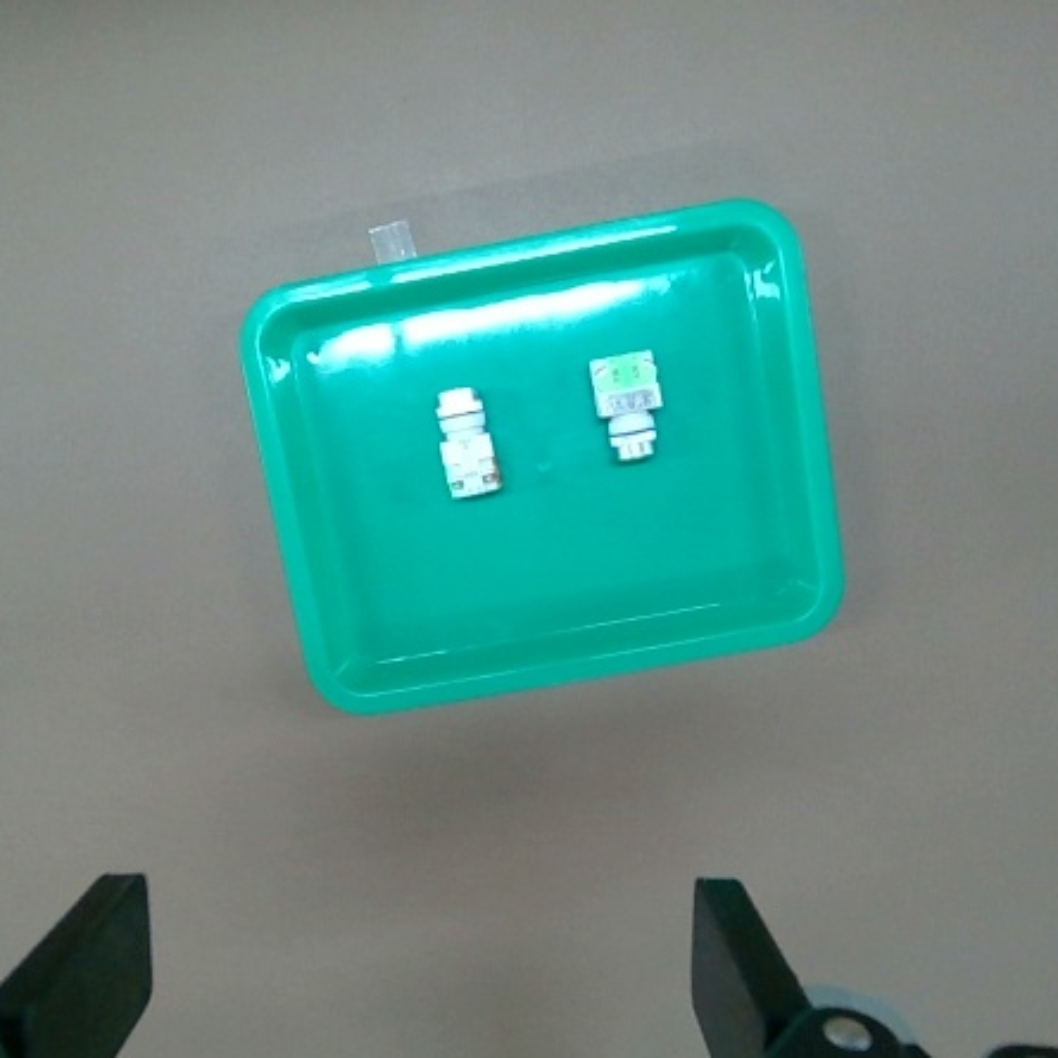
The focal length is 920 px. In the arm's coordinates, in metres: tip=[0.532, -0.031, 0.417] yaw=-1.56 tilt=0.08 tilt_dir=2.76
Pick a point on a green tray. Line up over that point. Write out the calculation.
Green tray: at (595, 569)
Going straight down, the gripper lands at: (487, 538)
Offset right in the image ~ 0.068 m
Offset up in the image ~ -0.022 m
Image right, in the arm's axes = (cos(yaw), sin(yaw)) = (cos(-1.56), sin(-1.56)) = (0.011, -1.000)
Image up, in the arm's axes = (-sin(yaw), cos(yaw)) = (1.000, 0.011)
Move = offset right * image right + offset up * image up = 0.068 * (0.011, -1.000) + (-0.022) * (1.000, 0.011) = (-0.021, -0.068) m
New position = tip + move = (0.532, -0.031) + (-0.021, -0.068) = (0.511, -0.099) m
Length of the move = sqrt((-0.021)**2 + (-0.068)**2) = 0.071 m
Lined up before the move (within 0.02 m)? 0.071 >= 0.02, so no
